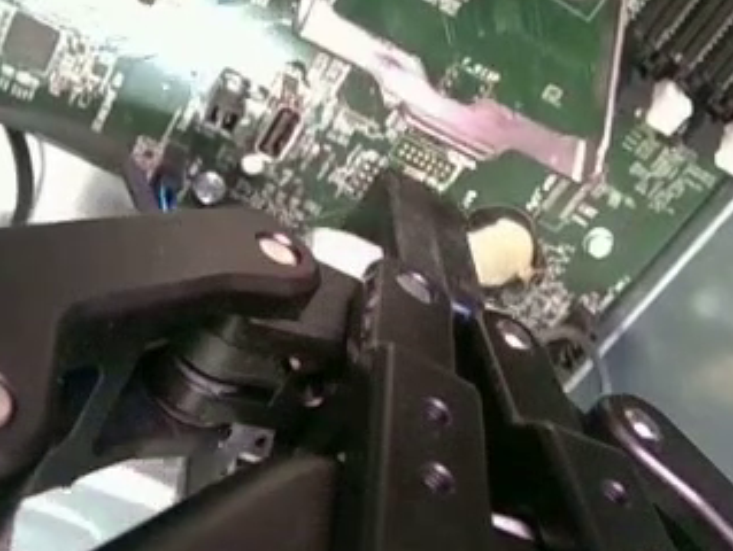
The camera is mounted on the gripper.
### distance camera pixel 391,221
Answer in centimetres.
14.6 centimetres

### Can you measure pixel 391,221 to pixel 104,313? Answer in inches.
2.6 inches

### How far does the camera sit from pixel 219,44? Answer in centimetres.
20.8 centimetres

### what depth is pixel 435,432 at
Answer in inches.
3.5 inches

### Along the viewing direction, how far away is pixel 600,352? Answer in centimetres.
25.0 centimetres

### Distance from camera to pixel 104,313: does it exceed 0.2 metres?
no

